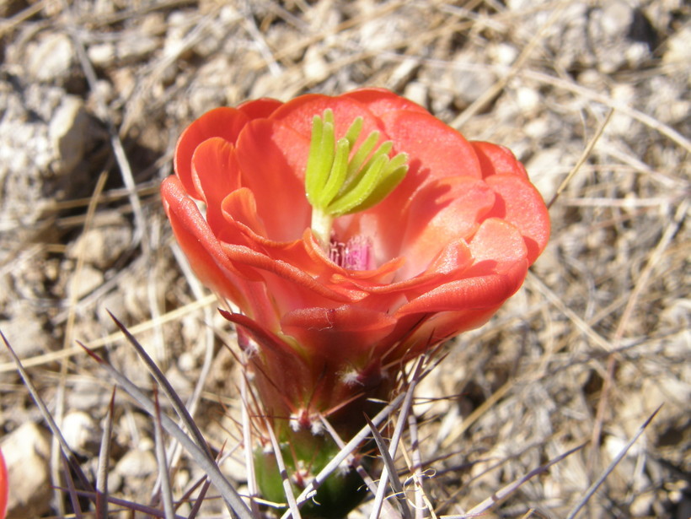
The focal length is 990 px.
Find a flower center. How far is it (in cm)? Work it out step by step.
Position in the image: (347, 174)
Endpoints: (317, 236), (361, 118)
Size in the image = sqrt((361 - 317)^2 + (236 - 118)^2) = 126 px
True size ≈ 1.5 cm
Depth = focal length * true size / size in the image = 990 * 1.5 / 126 = 11.8 cm
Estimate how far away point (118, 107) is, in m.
0.199
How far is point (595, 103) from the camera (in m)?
0.206
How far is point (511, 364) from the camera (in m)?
0.187
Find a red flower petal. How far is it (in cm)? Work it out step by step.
Position in the image: (200, 242)
Endpoints: (164, 180), (240, 306)
Size in the image = sqrt((240 - 164)^2 + (306 - 180)^2) = 147 px
True size ≈ 1.7 cm
Depth = focal length * true size / size in the image = 990 * 1.7 / 147 = 11.4 cm
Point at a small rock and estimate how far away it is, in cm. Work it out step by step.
Position in the image: (68, 133)
Endpoints: (65, 173), (72, 95)
Size in the image = sqrt((72 - 65)^2 + (173 - 95)^2) = 78 px
True size ≈ 1.4 cm
Depth = focal length * true size / size in the image = 990 * 1.4 / 78 = 17.8 cm
